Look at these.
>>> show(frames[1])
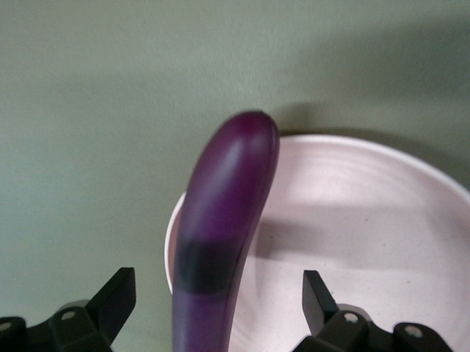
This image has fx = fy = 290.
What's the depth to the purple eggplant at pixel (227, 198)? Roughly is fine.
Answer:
around 5 inches
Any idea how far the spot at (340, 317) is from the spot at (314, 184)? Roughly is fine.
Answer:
around 3 inches
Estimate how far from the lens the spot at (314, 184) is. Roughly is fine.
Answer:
around 7 inches
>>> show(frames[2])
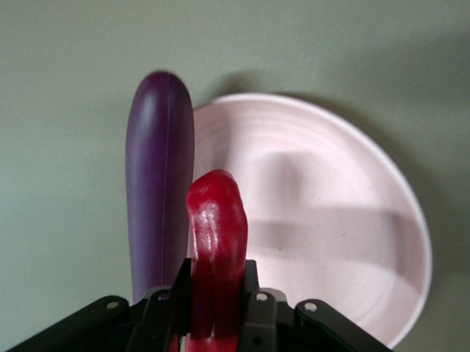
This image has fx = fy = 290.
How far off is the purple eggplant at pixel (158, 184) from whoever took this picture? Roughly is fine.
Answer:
around 6 inches
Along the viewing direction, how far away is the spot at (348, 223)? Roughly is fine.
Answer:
around 7 inches
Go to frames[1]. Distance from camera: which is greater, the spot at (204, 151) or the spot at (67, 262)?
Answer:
the spot at (67, 262)
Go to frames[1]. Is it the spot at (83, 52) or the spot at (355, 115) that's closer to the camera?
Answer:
the spot at (355, 115)
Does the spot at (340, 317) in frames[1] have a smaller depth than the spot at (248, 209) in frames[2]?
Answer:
yes
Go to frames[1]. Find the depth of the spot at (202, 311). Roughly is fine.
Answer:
around 6 inches
